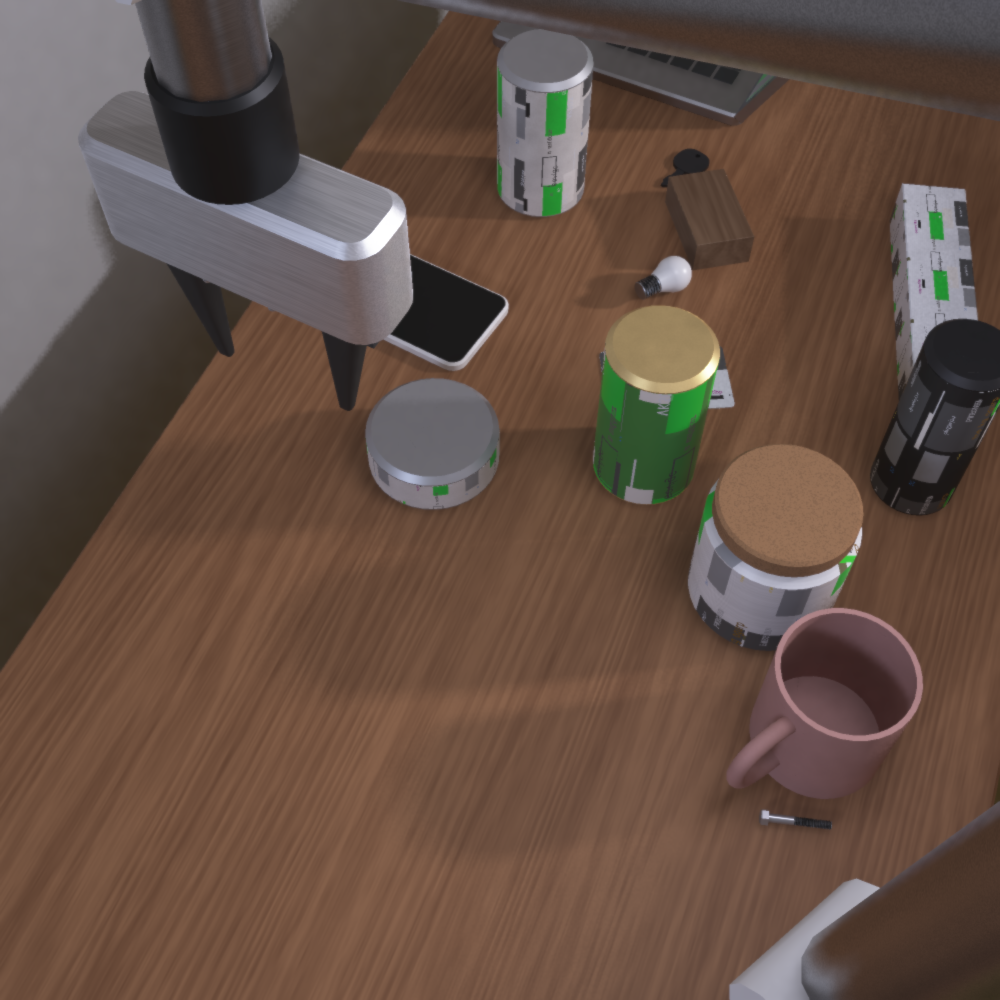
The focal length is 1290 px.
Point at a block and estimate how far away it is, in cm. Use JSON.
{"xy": [709, 219], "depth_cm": 92.7}
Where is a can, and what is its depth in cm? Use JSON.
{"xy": [433, 443], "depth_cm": 80.5}
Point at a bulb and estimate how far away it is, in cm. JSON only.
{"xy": [665, 278], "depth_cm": 90.4}
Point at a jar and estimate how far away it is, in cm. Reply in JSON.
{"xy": [774, 543], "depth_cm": 68.9}
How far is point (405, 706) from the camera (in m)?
0.744
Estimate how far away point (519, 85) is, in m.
0.867
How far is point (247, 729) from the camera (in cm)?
73.6
